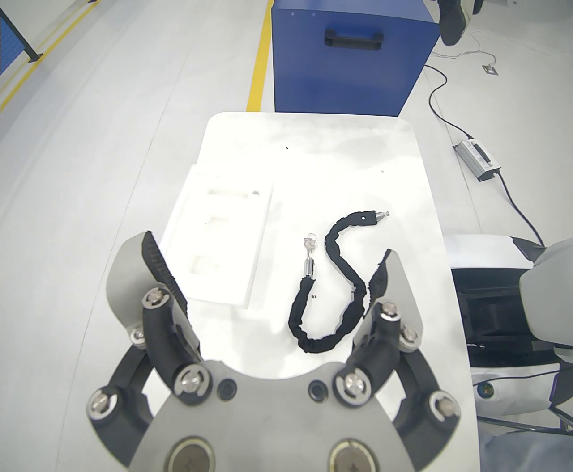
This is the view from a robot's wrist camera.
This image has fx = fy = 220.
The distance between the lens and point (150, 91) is 162.4 centimeters.
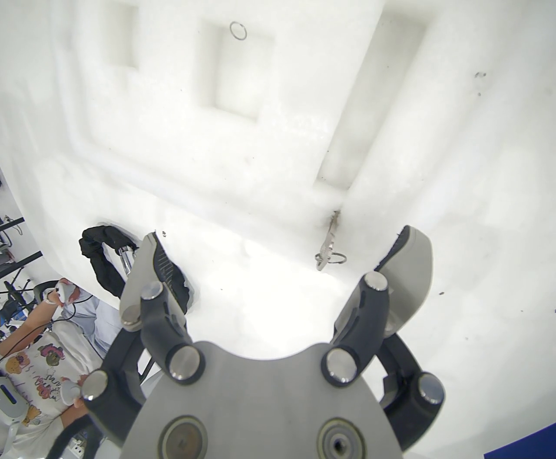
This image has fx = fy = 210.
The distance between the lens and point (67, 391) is 65.7 centimeters.
